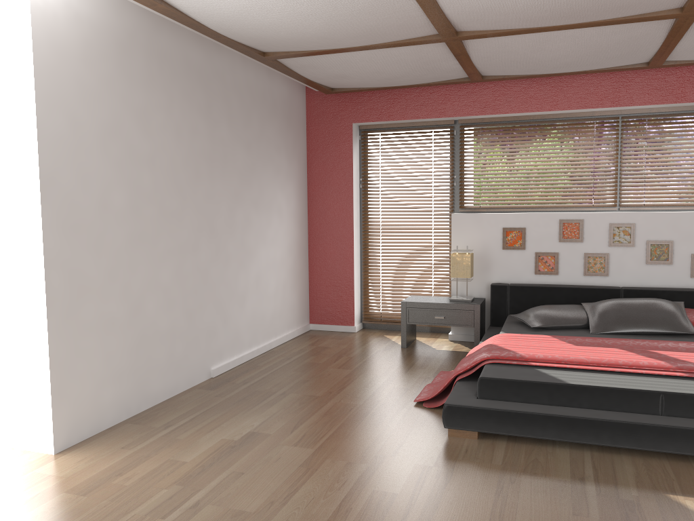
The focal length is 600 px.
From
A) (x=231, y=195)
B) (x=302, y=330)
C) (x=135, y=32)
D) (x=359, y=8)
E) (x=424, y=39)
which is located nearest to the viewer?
(x=359, y=8)

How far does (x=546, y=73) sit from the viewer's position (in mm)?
5038

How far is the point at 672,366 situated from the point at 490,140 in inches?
117

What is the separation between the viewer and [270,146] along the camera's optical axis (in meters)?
5.39

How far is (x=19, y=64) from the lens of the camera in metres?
2.97

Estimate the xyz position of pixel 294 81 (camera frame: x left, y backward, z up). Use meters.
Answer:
(0.51, -5.84, 1.74)

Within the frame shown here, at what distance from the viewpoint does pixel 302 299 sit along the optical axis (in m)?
6.12

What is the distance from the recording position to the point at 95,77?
3.34 metres

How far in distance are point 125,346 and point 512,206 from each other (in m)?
3.71

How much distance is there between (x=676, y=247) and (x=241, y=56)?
12.9 feet

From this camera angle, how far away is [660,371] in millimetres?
3351

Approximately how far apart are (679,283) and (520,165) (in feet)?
5.57

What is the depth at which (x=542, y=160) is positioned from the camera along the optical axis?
18.3 feet

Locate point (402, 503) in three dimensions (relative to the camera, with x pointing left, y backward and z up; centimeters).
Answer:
(-24, -256, -103)

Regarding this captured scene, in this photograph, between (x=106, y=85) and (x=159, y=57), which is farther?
(x=159, y=57)

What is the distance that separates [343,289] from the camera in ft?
20.2

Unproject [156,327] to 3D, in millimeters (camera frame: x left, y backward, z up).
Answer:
(1234, -3888, -436)

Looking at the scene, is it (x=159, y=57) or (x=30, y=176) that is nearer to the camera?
(x=30, y=176)

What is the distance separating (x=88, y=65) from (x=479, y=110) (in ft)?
11.5

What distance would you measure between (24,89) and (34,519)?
1998 millimetres

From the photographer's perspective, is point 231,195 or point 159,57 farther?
point 231,195

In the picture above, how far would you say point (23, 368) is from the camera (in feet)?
10.3

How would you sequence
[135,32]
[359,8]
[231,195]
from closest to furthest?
[359,8]
[135,32]
[231,195]
